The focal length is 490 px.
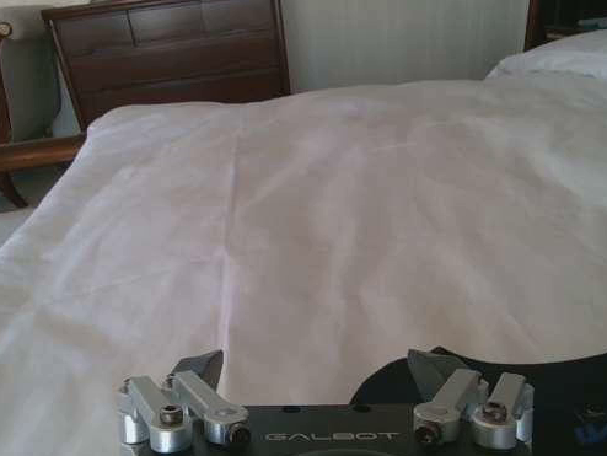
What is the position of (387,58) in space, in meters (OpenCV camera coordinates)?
(0.510, -1.031, 3.011)

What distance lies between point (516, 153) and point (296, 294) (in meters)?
0.41

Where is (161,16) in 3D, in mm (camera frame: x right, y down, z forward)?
(-680, -1010, 2337)

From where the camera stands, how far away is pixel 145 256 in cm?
48.4

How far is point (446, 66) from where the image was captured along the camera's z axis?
307.5cm

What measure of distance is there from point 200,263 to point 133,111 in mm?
792

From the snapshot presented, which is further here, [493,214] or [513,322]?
[493,214]

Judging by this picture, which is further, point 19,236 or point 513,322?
point 19,236

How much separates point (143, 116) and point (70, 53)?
164.4 centimetres

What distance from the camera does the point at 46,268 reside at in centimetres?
50.4

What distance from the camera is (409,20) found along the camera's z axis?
293.6cm

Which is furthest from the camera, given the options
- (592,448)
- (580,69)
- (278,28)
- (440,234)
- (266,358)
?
(278,28)

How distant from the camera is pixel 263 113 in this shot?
95.1cm

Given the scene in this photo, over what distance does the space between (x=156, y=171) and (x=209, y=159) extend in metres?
0.08

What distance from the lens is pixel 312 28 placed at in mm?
2887

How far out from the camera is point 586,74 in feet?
3.53

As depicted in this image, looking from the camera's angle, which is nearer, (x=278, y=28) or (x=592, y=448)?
(x=592, y=448)

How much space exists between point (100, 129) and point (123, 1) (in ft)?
5.00

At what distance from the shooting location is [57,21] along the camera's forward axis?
228.3cm

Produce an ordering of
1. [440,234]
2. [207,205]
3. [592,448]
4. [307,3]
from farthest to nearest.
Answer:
[307,3], [207,205], [440,234], [592,448]

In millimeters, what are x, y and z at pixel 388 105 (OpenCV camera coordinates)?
(164, -237, 953)

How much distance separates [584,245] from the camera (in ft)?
1.41

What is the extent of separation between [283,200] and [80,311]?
0.821 feet
